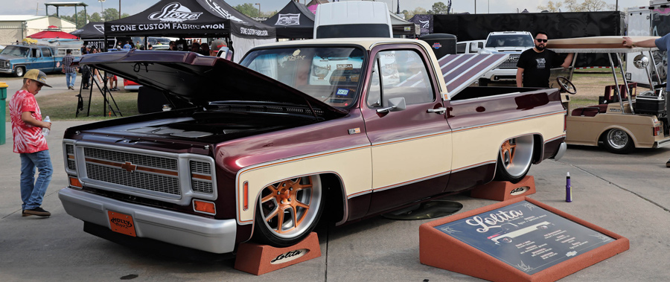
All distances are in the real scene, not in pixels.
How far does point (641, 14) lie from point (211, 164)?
16.4 m

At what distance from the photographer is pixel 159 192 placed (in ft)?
14.8

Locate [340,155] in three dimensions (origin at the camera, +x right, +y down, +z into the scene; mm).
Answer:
(44, 112, 4949)

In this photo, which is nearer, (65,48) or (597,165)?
(597,165)

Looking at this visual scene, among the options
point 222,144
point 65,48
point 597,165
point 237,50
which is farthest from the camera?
point 65,48

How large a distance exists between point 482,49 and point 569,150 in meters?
14.1

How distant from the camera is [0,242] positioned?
5695 millimetres

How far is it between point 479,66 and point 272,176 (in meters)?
4.17

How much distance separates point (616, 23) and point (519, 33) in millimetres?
8338

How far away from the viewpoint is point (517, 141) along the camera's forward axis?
7.42m

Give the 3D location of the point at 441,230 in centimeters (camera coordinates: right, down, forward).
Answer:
(82, 69, 479)

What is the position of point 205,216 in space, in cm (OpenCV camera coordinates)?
(-91, 52, 434)

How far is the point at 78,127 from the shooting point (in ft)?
17.2

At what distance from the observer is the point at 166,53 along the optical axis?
4.57m

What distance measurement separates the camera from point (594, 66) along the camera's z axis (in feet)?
99.0

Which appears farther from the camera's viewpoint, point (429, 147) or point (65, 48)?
point (65, 48)

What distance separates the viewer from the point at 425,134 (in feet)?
18.7

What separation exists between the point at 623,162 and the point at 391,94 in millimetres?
5570

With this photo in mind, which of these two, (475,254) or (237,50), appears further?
(237,50)

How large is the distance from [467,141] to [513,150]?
5.03 feet

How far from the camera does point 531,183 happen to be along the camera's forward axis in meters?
7.41

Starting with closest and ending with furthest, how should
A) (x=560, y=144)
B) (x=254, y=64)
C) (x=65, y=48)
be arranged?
(x=254, y=64) → (x=560, y=144) → (x=65, y=48)

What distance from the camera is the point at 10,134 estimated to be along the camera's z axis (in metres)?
13.4
